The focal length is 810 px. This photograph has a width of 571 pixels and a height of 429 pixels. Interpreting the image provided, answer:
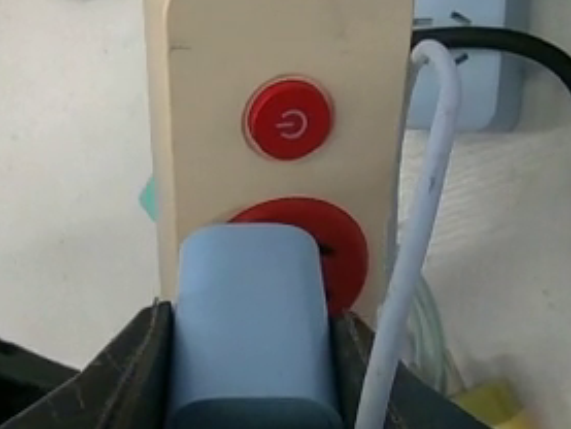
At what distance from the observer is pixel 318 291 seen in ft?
0.45

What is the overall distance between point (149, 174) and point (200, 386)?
28.7 cm

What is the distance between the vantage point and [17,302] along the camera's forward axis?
0.45 m

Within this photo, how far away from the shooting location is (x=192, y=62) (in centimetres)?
14.0

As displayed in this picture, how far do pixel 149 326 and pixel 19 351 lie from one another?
3.83 inches

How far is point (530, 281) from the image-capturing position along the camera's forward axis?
0.28m

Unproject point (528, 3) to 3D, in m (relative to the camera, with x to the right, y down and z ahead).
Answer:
(0.082, -0.072, 0.278)

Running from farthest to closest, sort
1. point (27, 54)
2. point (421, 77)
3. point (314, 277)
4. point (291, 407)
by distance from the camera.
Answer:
1. point (27, 54)
2. point (421, 77)
3. point (314, 277)
4. point (291, 407)

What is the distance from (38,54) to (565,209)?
292 millimetres

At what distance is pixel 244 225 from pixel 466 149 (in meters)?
0.16

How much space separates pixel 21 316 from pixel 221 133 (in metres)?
0.34

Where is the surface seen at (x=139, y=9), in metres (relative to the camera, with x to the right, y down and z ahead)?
(-0.071, -0.099, 0.393)

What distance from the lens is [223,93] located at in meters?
0.14

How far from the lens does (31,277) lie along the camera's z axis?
44.5 cm

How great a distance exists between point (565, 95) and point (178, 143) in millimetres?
175

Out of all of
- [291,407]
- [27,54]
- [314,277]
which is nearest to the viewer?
[291,407]

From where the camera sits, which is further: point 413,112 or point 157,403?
point 413,112

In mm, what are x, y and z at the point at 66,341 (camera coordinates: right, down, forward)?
(-117, 68, 428)

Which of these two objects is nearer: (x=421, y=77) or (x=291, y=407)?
(x=291, y=407)

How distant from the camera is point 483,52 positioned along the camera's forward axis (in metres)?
0.27

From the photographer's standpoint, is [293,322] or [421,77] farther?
[421,77]

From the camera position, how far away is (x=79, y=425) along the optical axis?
90 mm

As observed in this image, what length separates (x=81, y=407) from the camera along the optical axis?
0.317 feet
